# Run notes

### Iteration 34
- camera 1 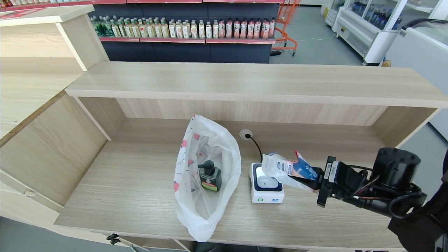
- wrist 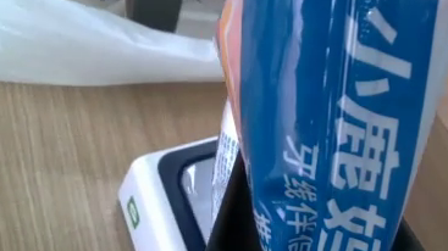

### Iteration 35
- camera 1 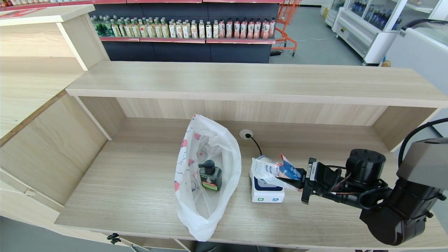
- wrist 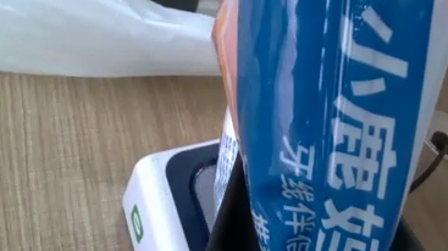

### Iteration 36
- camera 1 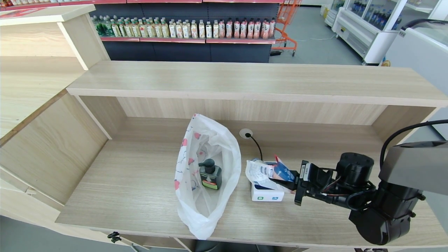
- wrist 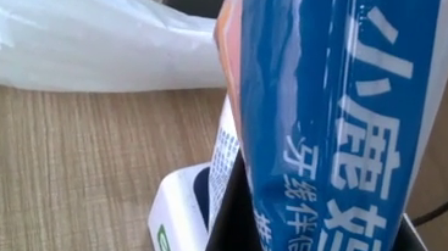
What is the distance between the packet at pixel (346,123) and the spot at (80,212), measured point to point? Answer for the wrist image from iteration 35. 20.3cm.
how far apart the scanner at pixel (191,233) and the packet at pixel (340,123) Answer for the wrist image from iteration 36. 12.2cm.
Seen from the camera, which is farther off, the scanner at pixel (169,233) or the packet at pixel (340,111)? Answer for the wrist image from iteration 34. The scanner.
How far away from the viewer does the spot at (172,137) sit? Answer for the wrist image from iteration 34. 31.7cm.
